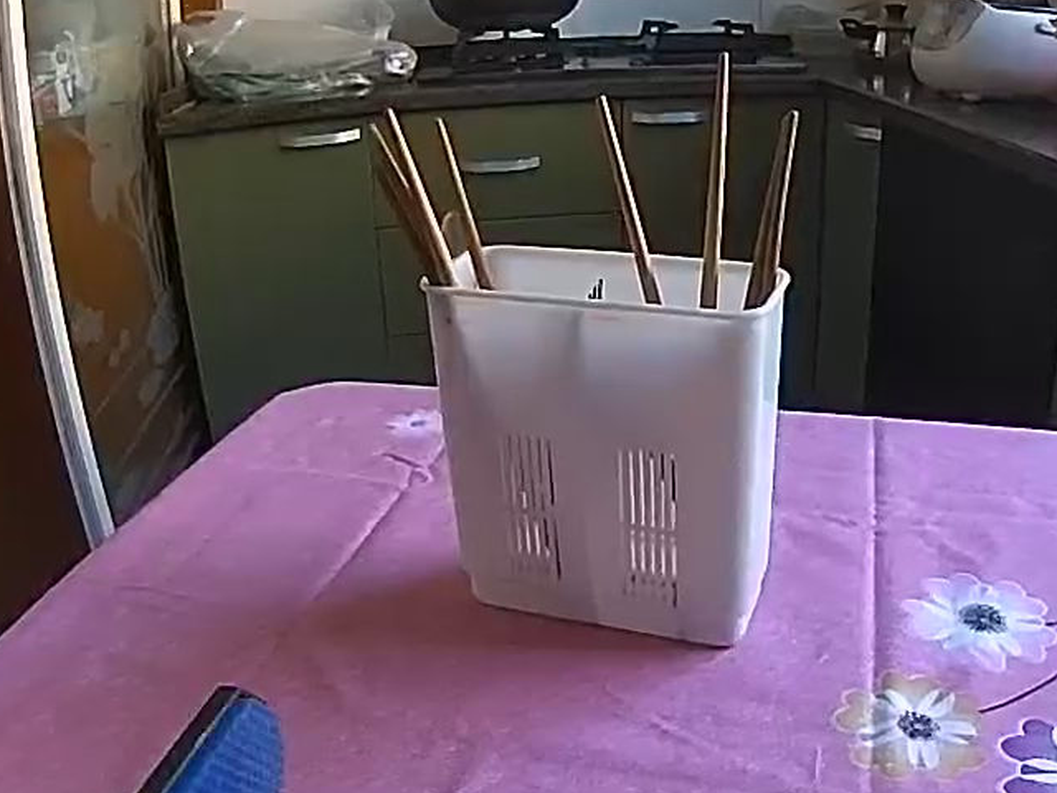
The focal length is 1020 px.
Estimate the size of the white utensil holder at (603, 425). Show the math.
Actual size ≈ 16.3 cm
Edges: (584, 619), (608, 252)
Size in the image = √((608 - 584)² + (619 - 252)²) = 368 px
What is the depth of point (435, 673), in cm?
42.1
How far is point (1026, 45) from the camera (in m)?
1.471
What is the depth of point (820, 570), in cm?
49.5
